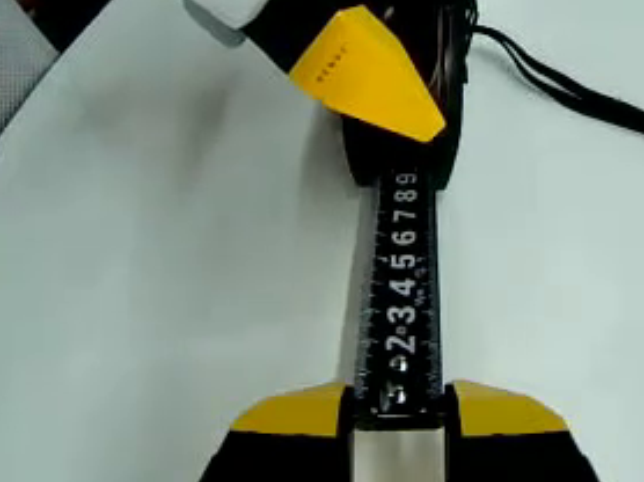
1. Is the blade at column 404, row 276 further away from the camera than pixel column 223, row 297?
no
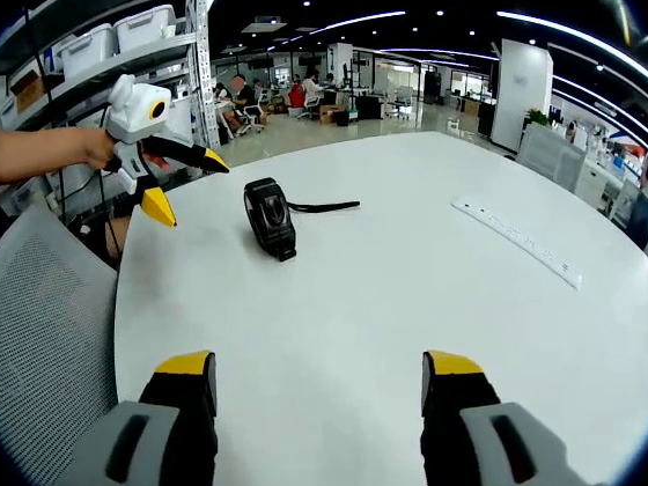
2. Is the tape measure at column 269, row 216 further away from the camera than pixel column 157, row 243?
no
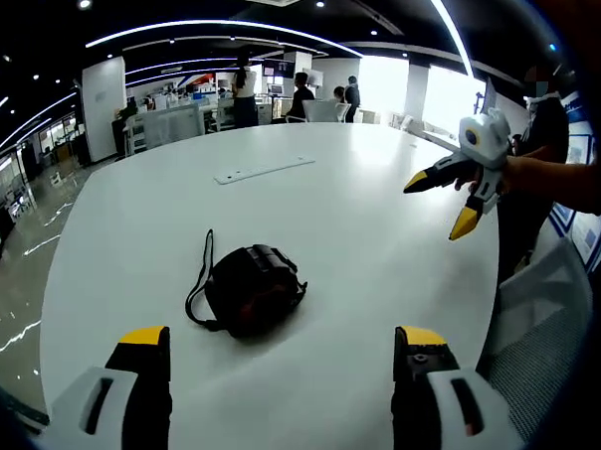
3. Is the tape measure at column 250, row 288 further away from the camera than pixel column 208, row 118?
no
